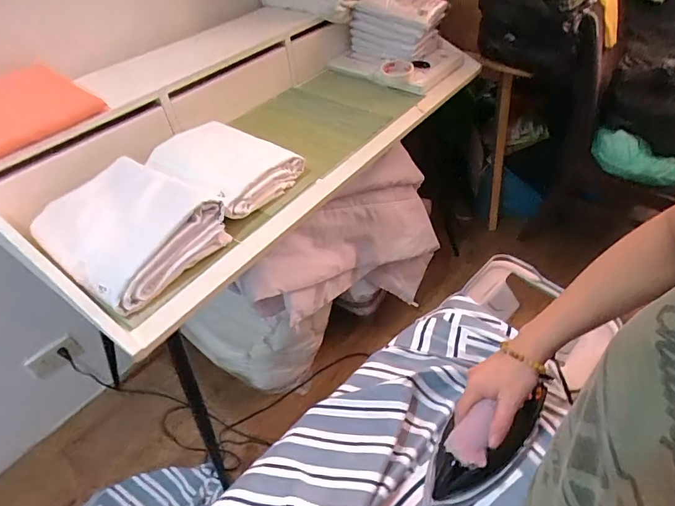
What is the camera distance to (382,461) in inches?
20.63

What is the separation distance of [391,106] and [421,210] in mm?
358

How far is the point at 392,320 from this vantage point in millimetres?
1489

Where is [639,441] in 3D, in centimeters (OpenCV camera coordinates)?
(16.6, 10.4, 22.1)

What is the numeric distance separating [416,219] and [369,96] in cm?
39.1

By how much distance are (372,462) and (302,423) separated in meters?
0.123

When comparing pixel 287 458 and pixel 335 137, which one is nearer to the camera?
pixel 287 458

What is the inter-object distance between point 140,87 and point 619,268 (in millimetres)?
1197

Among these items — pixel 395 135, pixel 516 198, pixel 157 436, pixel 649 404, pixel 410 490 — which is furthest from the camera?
pixel 516 198

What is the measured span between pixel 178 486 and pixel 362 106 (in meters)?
1.121

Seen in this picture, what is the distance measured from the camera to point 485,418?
47.6cm

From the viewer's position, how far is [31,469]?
1.240 m

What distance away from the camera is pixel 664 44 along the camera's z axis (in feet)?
4.230

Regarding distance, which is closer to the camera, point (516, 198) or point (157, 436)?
point (157, 436)

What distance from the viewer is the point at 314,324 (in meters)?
1.294

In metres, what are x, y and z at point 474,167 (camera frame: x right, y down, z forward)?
(0.530, -0.330, 1.600)

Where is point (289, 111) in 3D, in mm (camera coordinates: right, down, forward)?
(-116, -353, 1077)

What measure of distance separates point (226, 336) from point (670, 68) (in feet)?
4.982

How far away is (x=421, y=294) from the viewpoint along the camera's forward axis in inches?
62.08

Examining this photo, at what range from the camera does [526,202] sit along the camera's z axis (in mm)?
1788

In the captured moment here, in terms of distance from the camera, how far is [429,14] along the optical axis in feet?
3.663

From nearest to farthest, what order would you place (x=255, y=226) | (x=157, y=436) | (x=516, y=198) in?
(x=255, y=226) < (x=157, y=436) < (x=516, y=198)

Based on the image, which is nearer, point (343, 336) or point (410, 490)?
point (410, 490)
